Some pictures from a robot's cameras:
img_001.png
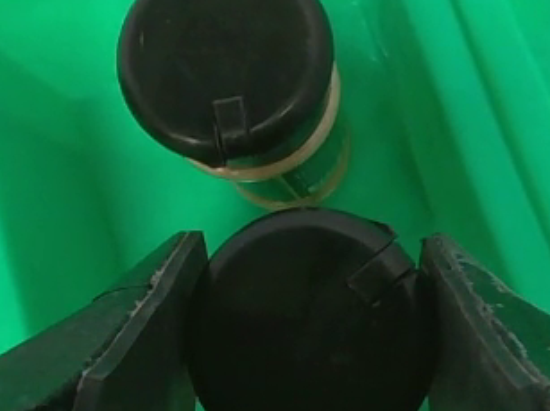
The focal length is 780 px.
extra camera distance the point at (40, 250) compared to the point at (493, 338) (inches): 4
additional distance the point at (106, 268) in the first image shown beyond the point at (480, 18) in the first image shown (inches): 3
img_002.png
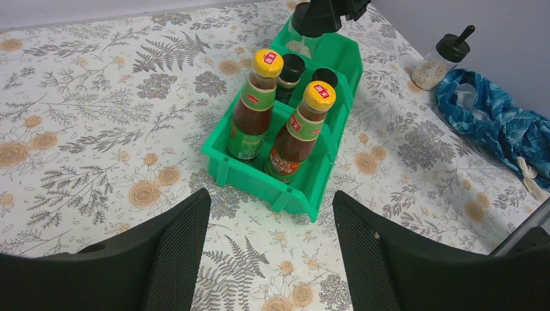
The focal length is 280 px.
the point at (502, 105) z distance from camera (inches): 25
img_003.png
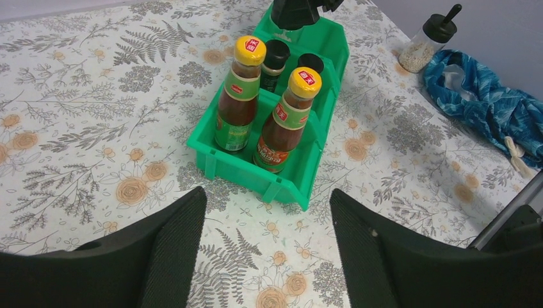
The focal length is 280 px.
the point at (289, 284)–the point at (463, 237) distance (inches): 12
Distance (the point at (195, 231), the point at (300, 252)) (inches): 11
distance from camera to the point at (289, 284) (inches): 14
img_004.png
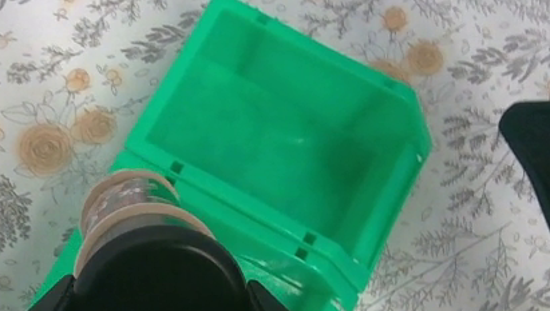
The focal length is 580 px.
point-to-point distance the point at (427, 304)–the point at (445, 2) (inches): 9
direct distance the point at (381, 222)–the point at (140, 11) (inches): 9
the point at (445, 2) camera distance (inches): 20
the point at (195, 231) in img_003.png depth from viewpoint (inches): 5
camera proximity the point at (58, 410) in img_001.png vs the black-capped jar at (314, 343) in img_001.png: point at (58, 410) in img_001.png
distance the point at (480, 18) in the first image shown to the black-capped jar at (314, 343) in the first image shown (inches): 3
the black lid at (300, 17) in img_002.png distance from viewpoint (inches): 18
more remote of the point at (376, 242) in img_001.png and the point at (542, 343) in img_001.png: point at (376, 242) in img_001.png
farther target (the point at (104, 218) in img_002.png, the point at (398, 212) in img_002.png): point at (398, 212) in img_002.png
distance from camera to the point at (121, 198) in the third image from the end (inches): 15
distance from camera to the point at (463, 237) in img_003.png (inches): 18
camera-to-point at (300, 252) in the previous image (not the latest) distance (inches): 15
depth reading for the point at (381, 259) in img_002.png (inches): 3
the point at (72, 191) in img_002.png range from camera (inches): 14
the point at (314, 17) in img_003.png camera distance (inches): 18
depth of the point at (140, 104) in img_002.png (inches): 18
